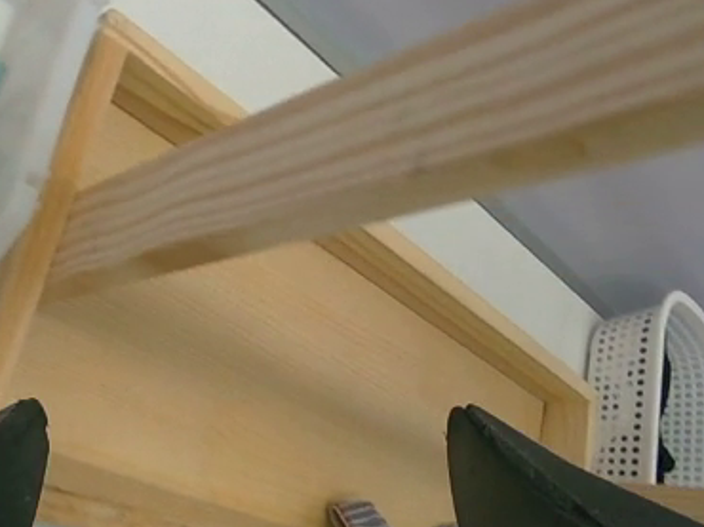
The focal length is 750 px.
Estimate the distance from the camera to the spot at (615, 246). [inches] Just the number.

32.8

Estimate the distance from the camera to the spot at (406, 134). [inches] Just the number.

7.9

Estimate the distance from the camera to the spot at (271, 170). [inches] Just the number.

9.2

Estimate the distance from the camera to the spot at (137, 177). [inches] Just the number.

11.6

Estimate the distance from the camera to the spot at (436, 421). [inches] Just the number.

23.6

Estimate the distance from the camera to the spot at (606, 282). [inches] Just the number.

35.1

